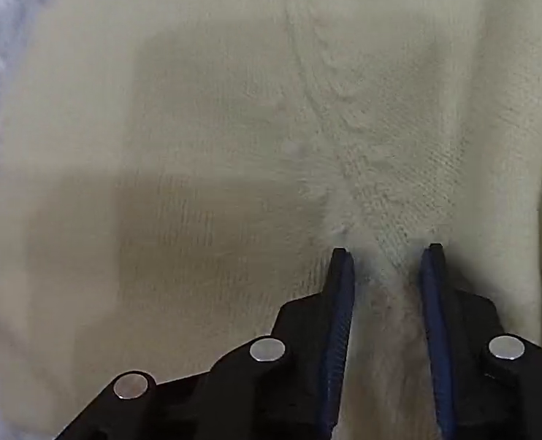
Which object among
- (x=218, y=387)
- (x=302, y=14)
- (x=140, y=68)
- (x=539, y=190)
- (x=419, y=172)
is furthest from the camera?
(x=140, y=68)

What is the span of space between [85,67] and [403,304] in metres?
0.181

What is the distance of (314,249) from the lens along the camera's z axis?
0.453ft

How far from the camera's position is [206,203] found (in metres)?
0.158

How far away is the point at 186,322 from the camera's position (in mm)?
159

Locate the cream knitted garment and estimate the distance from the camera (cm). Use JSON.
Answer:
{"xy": [317, 70], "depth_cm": 14.4}

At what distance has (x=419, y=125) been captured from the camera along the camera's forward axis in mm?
126

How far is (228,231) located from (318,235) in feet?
0.108

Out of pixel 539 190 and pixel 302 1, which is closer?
pixel 539 190

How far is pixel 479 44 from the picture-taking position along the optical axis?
118mm

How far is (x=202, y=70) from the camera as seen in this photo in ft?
0.546

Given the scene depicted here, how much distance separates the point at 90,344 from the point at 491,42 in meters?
0.193

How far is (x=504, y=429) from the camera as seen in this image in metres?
0.063

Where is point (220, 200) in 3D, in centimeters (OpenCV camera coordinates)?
(-1.7, -0.6, 15.5)

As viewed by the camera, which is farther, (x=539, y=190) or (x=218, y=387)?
(x=539, y=190)

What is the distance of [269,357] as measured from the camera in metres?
0.083

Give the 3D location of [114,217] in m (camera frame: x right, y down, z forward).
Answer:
(-0.065, 0.001, 0.180)

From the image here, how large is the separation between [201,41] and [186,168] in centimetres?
5.0
